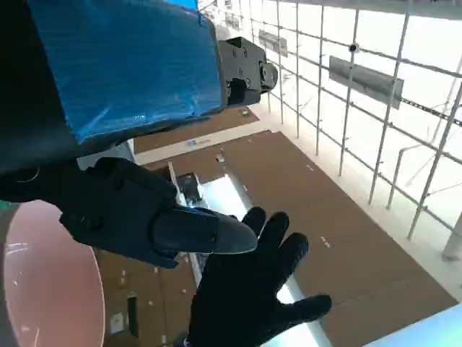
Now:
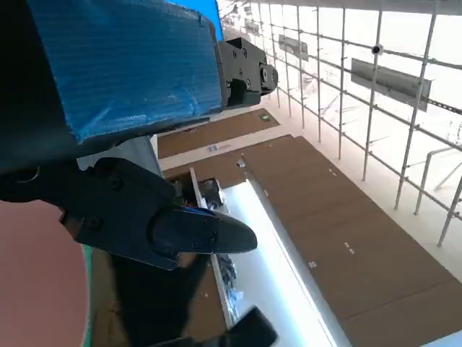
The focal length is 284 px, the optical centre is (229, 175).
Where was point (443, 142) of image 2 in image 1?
[414, 139]
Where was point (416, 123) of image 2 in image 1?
[390, 120]
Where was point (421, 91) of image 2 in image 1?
[394, 90]
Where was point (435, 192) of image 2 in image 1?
[406, 187]
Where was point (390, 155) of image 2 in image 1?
[365, 152]
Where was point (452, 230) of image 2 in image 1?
[422, 224]
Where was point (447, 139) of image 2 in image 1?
[418, 137]
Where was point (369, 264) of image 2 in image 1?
[344, 257]
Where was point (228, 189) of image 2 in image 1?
[207, 183]
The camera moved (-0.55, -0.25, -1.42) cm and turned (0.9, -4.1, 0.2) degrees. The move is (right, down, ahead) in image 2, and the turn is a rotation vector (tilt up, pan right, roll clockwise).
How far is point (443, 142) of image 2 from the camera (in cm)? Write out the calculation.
In image 1: (414, 139)
Lens distortion: small
Corrected for the turn = (414, 139) rotated by (-0.9, 4.1, -0.2) degrees = (444, 141)
Disparity in x = 444 - 443 = 1 px, too small to triangulate
Depth ≈ 245.8 cm
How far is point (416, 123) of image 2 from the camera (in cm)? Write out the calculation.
In image 1: (390, 120)
Lens distortion: small
Corrected for the turn = (390, 120) rotated by (-0.9, 4.1, -0.2) degrees = (417, 122)
Disparity in x = 417 - 416 = 1 px, too small to triangulate
Depth ≈ 266.9 cm
